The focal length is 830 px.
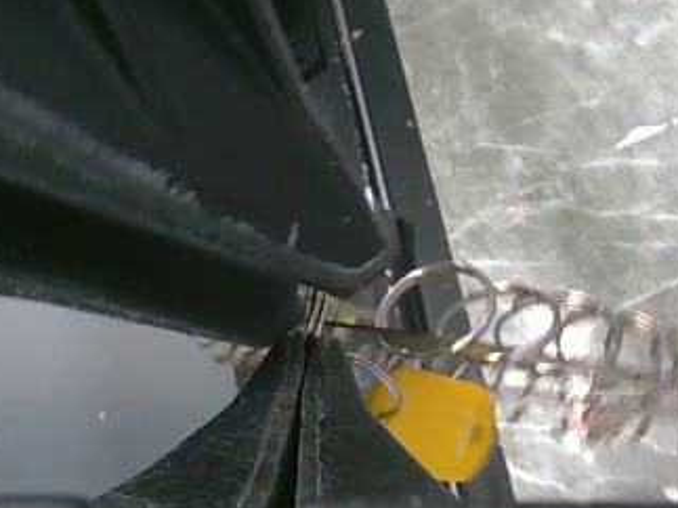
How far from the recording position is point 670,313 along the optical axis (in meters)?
0.386

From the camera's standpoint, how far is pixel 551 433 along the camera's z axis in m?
0.399

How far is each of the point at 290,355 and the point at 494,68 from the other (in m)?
0.389

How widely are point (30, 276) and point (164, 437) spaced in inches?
17.20

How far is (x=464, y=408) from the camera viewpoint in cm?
16.7

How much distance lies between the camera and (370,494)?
0.079 meters

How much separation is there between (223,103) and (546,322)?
0.336m

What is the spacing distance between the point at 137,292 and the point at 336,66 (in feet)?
1.496

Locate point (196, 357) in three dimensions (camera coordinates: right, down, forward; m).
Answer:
(-0.093, 0.068, 0.538)

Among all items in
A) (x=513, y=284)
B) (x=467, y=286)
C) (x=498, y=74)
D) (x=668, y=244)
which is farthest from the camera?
(x=498, y=74)

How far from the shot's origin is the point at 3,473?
60.8cm

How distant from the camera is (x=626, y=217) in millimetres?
413

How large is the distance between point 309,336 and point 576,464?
28.7cm

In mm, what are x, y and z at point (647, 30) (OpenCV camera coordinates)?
(165, -120, 440)

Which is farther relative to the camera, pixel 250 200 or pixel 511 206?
pixel 511 206

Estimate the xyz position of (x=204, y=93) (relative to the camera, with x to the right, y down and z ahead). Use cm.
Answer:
(-1.8, -2.1, 10.7)

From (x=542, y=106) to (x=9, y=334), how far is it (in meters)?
0.450

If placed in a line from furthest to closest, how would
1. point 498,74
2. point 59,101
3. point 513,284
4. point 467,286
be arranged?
point 498,74, point 467,286, point 513,284, point 59,101

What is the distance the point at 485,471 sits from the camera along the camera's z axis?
1.351 ft

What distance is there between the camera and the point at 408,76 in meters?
0.521

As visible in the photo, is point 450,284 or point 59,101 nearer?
point 59,101

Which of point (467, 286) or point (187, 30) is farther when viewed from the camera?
point (467, 286)

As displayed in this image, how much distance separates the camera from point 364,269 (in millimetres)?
114
